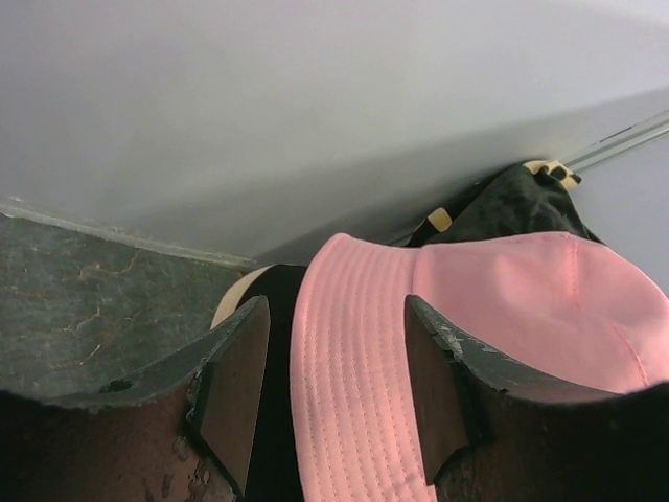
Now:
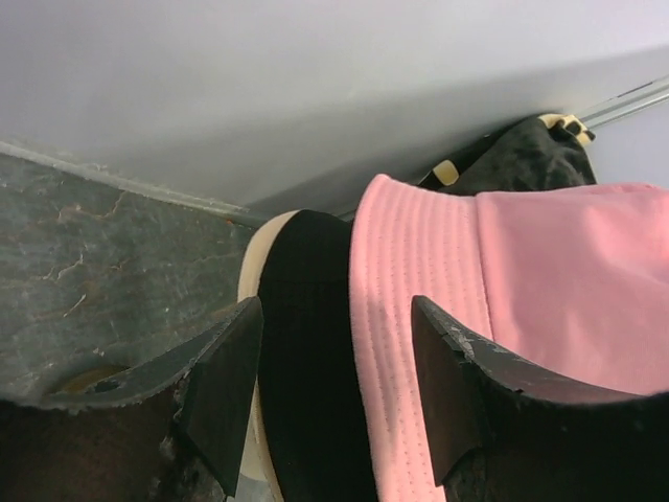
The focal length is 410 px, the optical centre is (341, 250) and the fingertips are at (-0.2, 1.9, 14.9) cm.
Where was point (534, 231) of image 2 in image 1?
[454, 279]
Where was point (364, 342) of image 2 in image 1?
[300, 374]
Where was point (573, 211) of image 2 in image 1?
[485, 261]
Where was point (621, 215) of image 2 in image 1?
[526, 263]
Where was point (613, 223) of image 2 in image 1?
[518, 269]
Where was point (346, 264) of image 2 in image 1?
[292, 311]
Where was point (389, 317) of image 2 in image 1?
[323, 353]
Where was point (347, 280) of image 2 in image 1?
[291, 325]
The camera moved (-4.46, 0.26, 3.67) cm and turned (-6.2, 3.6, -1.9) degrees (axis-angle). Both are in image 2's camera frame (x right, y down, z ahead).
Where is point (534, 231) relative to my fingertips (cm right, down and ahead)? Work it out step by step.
In image 1: (454, 279)
Lens distortion: small
With the camera's turn undone = (454, 279) rotated by (6.2, -3.6, 1.9) degrees = (426, 238)
Shift in x = 426 − 534 = -108 px
Pixels from centre = 426 − 341 = 85 px
Depth = (focal length × move right − pixels from centre × move ahead) ÷ shift = (410 × (-4.46) − 85 × 3.67) ÷ (-108) = (-1828.6 − 311.95) ÷ (-108) = -2140.55 ÷ (-108) = 19.8 cm
Right of the camera = (x − centre x) × depth ÷ focal length = (534 − 341) × 19.8 ÷ 410 = 9.3 cm
Down from the camera = (y − centre y) × depth ÷ focal length = (231 − 250) × 19.8 ÷ 410 = -0.9 cm
From the fingertips = (right, down, depth) − fingertips = (9.3, -0.9, 19.8) − (-0.2, 1.9, 14.9) = (9.5, -2.8, 4.9) cm
Between the fingers? no
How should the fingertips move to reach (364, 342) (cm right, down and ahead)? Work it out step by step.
In image 1: (300, 374)
Lens distortion: small
With the camera's turn undone = (300, 374) rotated by (6.2, -3.6, 1.9) degrees = (272, 326)
Shift in x = 272 − 364 = -92 px
Pixels from centre = 272 − 341 = -69 px
Depth = (focal length × move right − pixels from centre × move ahead) ÷ shift = (410 × (-4.46) − (-69) × 3.67) ÷ (-92) = (-1828.6 − (-253.23)) ÷ (-92) = -1575.37 ÷ (-92) = 17.1 cm
Right of the camera = (x − centre x) × depth ÷ focal length = (364 − 341) × 17.1 ÷ 410 = 1.0 cm
Down from the camera = (y − centre y) × depth ÷ focal length = (342 − 250) × 17.1 ÷ 410 = 3.8 cm
From the fingertips = (right, down, depth) − fingertips = (1.0, 3.8, 17.1) − (-0.2, 1.9, 14.9) = (1.2, 1.9, 2.2) cm
Between the fingers? no
